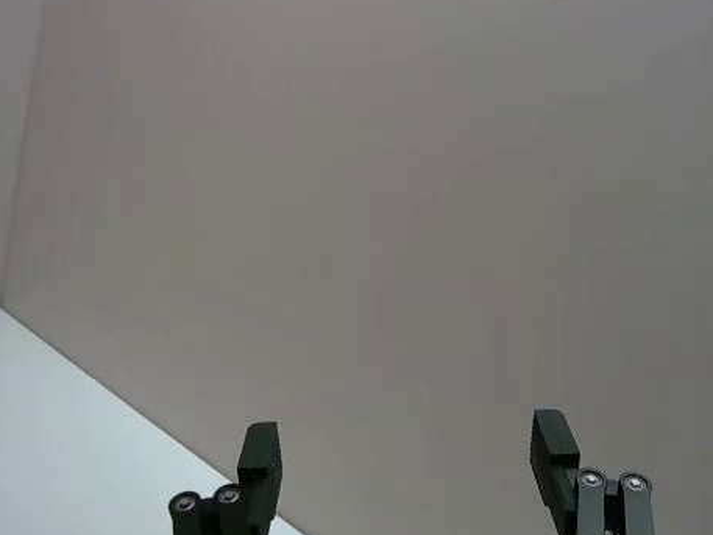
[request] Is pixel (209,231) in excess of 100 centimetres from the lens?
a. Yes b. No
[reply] b. No
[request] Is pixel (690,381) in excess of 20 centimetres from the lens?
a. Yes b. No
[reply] a. Yes
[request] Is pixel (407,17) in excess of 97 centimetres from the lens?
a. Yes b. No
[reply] b. No
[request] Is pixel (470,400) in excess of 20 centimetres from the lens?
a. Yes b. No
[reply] a. Yes
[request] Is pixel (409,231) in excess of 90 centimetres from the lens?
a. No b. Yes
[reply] a. No
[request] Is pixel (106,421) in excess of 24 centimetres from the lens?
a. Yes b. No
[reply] a. Yes
